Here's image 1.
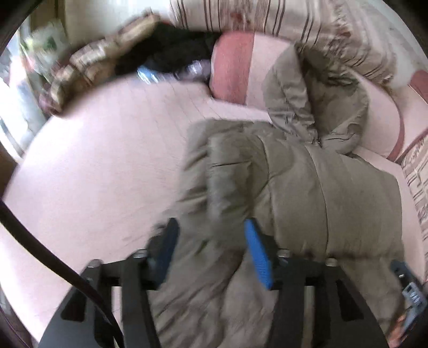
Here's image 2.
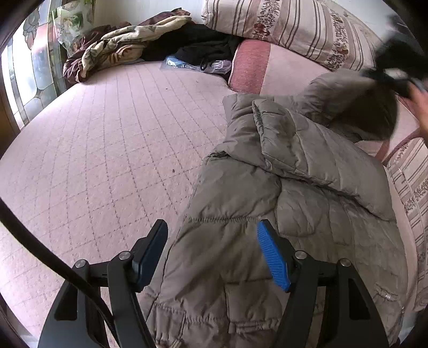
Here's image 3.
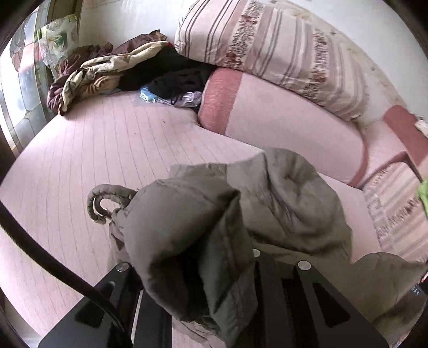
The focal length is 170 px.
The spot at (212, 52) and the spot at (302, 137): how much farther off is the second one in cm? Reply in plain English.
I'd say 7.7 centimetres.
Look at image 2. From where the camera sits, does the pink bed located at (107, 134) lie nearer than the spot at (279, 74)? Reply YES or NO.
YES
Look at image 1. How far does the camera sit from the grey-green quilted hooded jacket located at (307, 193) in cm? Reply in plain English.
It's 17.4 centimetres away.
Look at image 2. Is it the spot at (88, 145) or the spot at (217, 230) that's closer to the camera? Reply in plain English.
The spot at (217, 230) is the nearer one.
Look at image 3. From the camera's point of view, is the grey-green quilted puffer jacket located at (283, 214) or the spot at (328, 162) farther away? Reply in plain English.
The spot at (328, 162) sits farther back.
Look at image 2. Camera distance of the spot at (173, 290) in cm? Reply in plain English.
Depth: 11.2 centimetres.
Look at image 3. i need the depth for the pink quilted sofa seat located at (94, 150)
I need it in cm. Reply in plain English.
Roughly 34.1 centimetres.
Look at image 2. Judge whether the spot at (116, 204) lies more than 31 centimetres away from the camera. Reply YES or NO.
NO
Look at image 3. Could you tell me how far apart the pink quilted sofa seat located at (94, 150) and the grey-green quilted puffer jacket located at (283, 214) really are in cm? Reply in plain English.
About 45.7 centimetres, straight-line.
